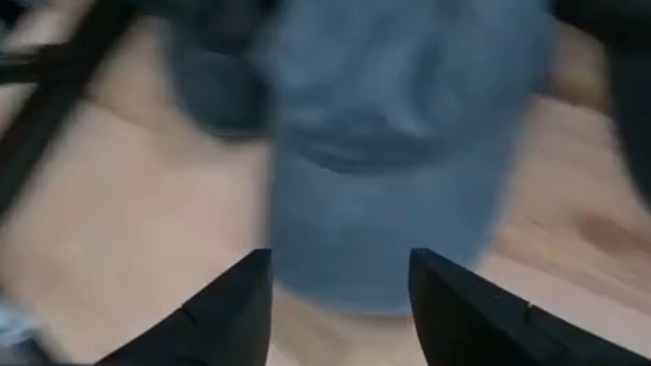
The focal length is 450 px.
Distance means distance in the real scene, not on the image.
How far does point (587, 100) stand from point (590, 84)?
0.011 meters

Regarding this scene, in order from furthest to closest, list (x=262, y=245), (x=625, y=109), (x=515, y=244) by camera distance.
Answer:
(x=262, y=245) → (x=515, y=244) → (x=625, y=109)

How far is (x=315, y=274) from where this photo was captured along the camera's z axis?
25.5cm

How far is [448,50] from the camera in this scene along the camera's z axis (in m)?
0.246

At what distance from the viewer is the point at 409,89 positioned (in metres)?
0.246

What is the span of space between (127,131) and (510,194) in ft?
1.092

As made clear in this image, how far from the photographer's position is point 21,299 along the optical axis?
387mm

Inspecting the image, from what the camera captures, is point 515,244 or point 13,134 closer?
point 515,244

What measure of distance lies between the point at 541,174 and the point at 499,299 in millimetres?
213

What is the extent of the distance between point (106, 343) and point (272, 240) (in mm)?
172

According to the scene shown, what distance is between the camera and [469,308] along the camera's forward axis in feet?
0.247

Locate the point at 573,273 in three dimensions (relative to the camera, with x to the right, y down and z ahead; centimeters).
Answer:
(13.0, 4.8, 24.1)

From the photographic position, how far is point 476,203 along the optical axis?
10.14 inches

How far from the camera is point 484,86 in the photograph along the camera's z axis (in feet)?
0.798

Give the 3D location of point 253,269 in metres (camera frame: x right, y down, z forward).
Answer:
(-0.015, 0.017, 0.090)

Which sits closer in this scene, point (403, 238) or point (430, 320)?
point (430, 320)

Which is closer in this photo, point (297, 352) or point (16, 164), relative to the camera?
point (297, 352)

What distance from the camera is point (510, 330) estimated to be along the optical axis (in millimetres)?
67

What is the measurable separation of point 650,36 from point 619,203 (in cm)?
8.7

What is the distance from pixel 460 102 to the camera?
0.243 metres

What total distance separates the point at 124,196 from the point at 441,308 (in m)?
0.358

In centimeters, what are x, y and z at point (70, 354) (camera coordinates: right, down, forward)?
(-20.2, 13.6, 34.3)

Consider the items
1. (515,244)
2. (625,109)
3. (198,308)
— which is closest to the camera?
(198,308)
